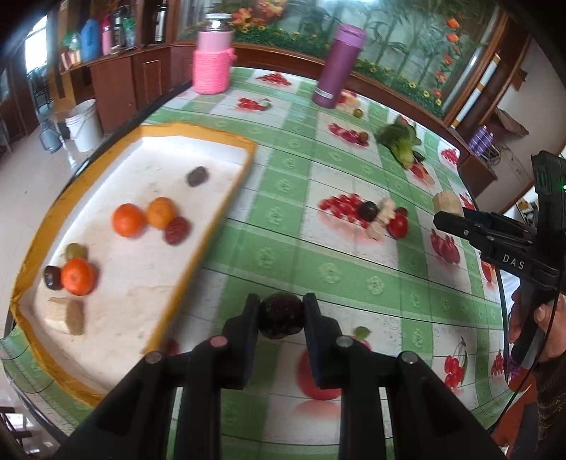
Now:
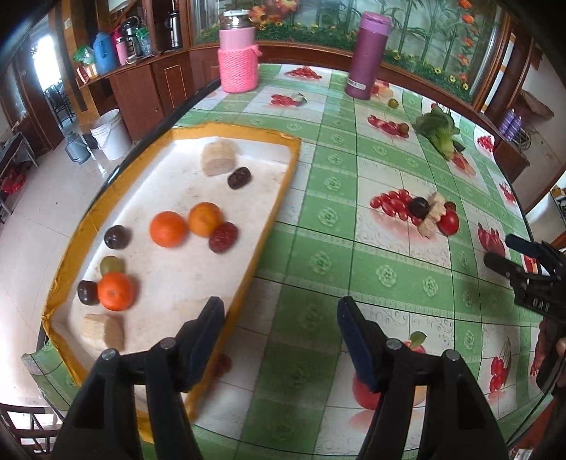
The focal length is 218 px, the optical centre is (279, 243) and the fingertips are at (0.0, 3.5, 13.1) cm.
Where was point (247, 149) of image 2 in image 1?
[207, 149]
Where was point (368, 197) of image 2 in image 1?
[317, 199]
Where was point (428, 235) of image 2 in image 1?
[376, 237]
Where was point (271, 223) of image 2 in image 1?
[220, 219]
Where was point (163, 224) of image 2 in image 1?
[124, 215]
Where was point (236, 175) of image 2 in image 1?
[194, 173]
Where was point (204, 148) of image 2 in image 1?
[168, 146]
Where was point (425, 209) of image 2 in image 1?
[374, 213]
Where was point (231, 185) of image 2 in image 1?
[189, 183]
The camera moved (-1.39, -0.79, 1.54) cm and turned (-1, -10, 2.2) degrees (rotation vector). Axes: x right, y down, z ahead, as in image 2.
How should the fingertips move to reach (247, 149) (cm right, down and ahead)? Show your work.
Match in image 1: (207, 149)
Lens distortion: too large to triangulate
Depth ≈ 24.5 cm
Right of the camera ≈ -3.9 cm
Down from the camera ≈ -11.4 cm
Offset = (right, down, depth) - fingertips = (-3.9, -11.4, 24.5) - (0.0, 3.5, 13.1) = (-3.9, -14.9, 11.4) cm
Between the fingers? no
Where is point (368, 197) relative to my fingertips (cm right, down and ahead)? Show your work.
Match in image 1: (317, 199)
Lens distortion: too large to triangulate
Depth ≈ 23.6 cm
Right of the camera ≈ 10.4 cm
Down from the camera ≈ -5.4 cm
Offset = (right, down, depth) - fingertips = (10.4, -5.4, 23.6) - (0.0, 3.5, 13.1) = (10.4, -8.9, 10.5) cm
Between the fingers? no
